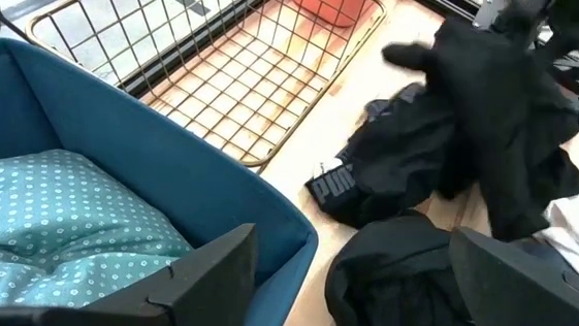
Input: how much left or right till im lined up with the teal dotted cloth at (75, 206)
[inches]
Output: 7.6 in to the left
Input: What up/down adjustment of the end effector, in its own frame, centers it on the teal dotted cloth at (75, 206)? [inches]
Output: 1.6 in down
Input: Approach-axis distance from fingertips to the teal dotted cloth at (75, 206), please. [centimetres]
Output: 12.7 cm
